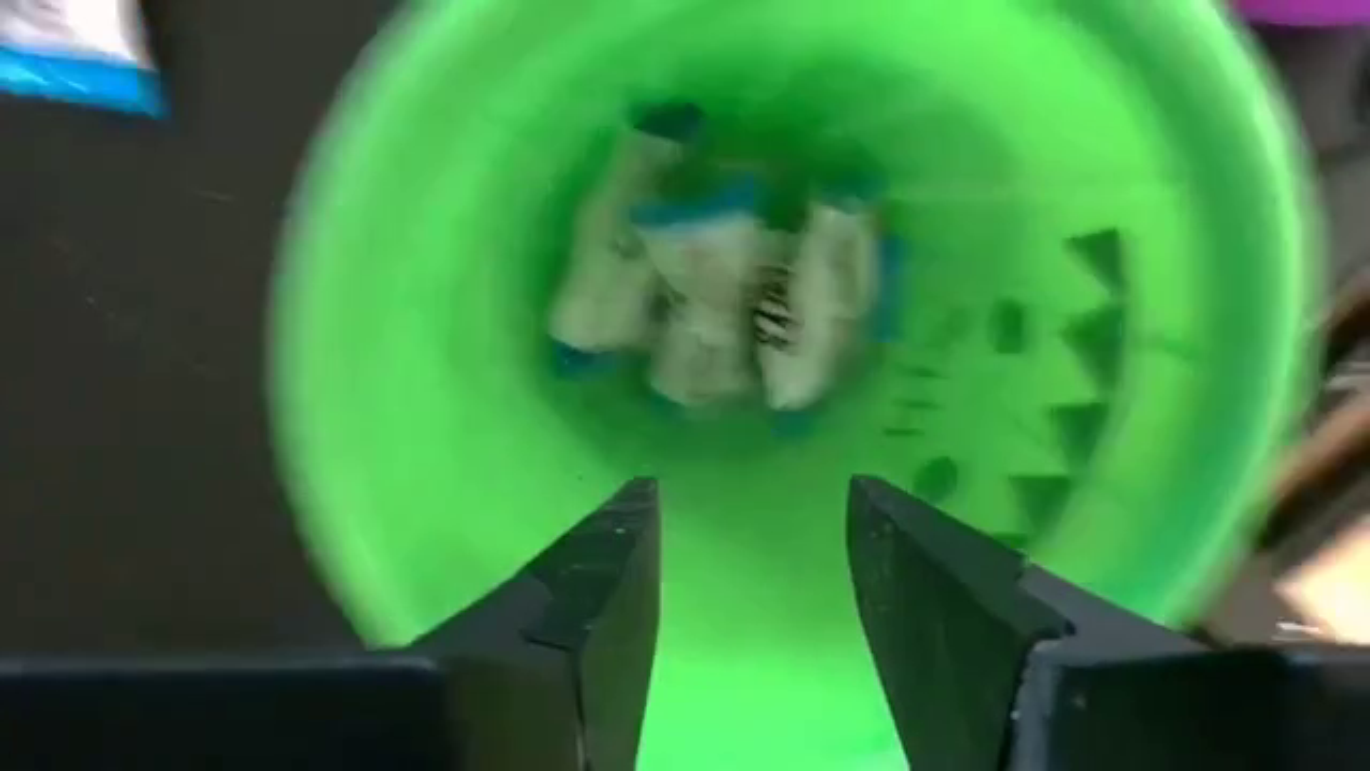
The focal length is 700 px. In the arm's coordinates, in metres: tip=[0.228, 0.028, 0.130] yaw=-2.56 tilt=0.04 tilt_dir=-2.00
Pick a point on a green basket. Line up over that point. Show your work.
Green basket: at (1077, 399)
Where the gripper would land: (722, 336)
Gap right in the picture ≈ 0.080 m
Gap up in the picture ≈ -0.004 m
Picture right, in the arm's axes = (cos(yaw), sin(yaw)) = (cos(-2.56), sin(-2.56)) = (-0.836, -0.549)
Picture up, in the arm's axes = (-sin(yaw), cos(yaw)) = (0.549, -0.836)
Move = gap right · picture right + gap up · picture up = 0.080 · (-0.836, -0.549) + (-0.004) · (0.549, -0.836) = (-0.069, -0.041) m
Target = tip + move = (0.228, 0.028) + (-0.069, -0.041) = (0.159, -0.013) m
Distance to move = √((-0.069)² + (-0.041)²) = 0.080 m
Lined up before the move (within 0.02 m)? 0.080 ≥ 0.02, so no
